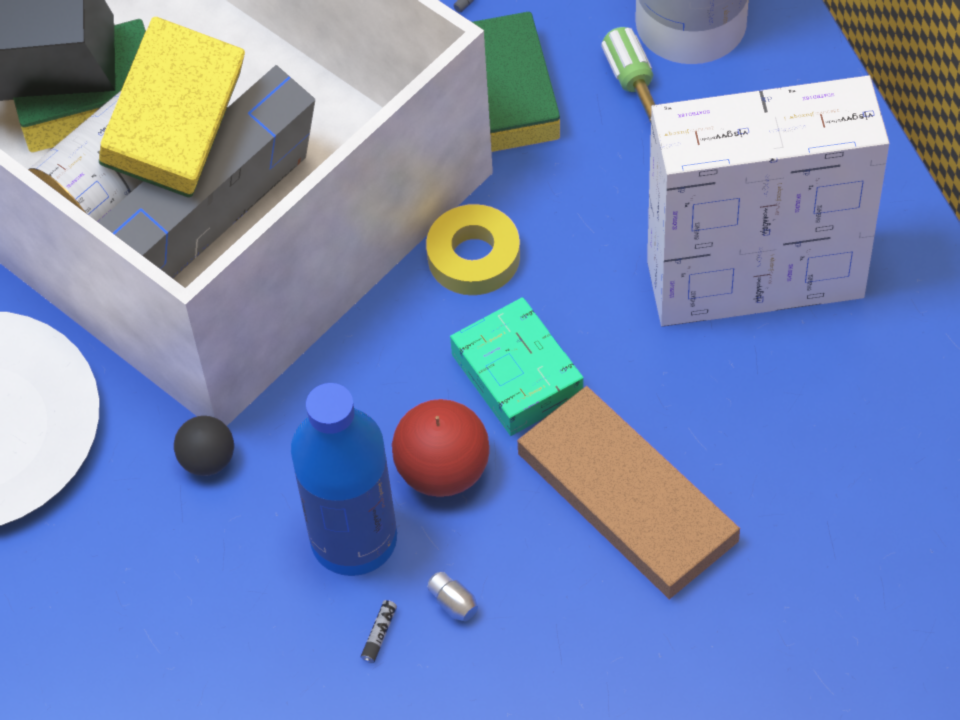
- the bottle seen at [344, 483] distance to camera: 1.6 m
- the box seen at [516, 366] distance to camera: 1.8 m
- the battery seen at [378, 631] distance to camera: 1.7 m
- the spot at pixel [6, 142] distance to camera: 1.9 m
